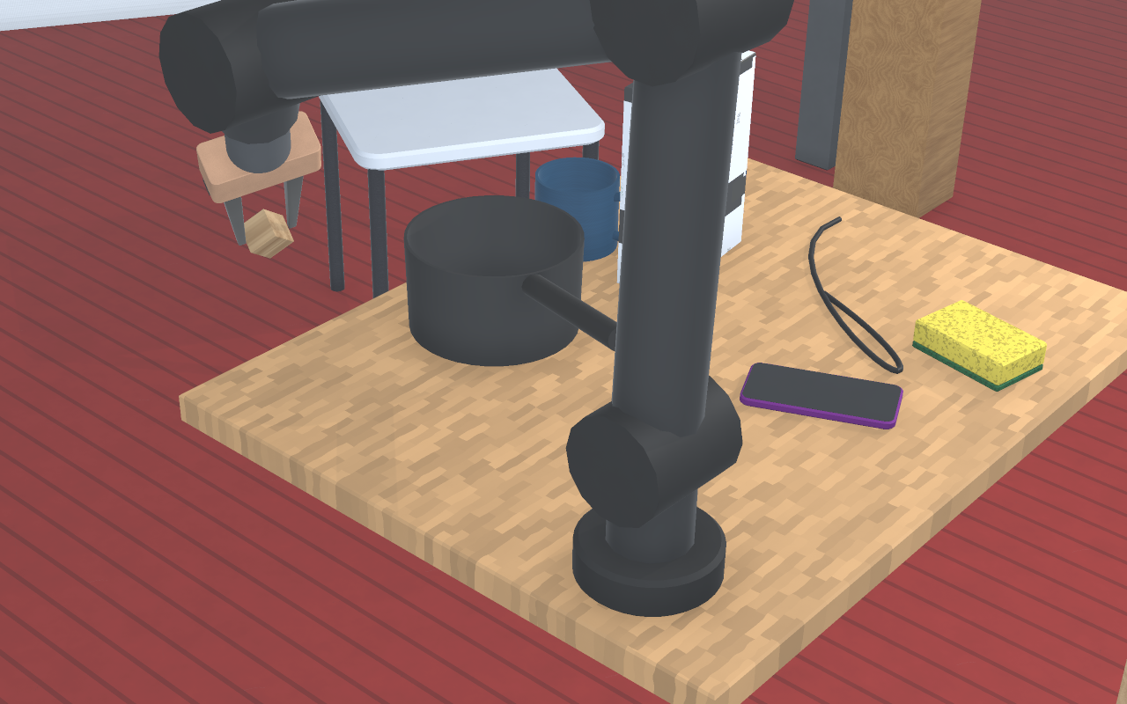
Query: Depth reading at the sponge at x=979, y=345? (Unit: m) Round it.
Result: 1.6 meters
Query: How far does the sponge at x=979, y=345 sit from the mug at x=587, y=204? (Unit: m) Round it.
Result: 0.4 meters
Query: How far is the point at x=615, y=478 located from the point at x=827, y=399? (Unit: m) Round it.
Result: 0.4 meters
